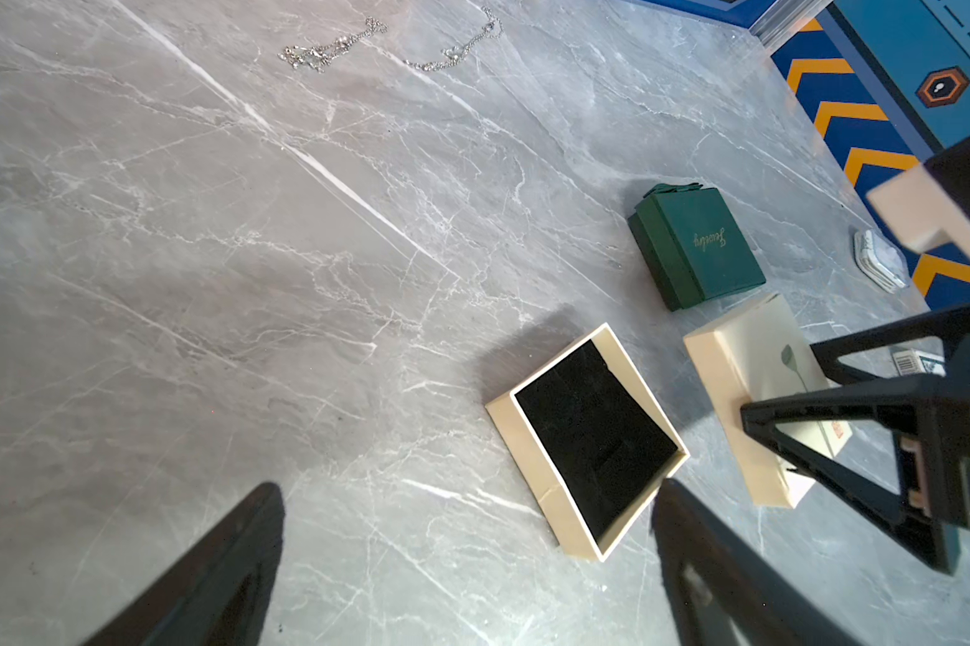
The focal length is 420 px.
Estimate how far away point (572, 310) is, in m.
0.297
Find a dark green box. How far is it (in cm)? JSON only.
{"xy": [702, 263], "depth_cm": 31.6}
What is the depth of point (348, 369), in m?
0.223
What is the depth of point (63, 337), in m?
0.182
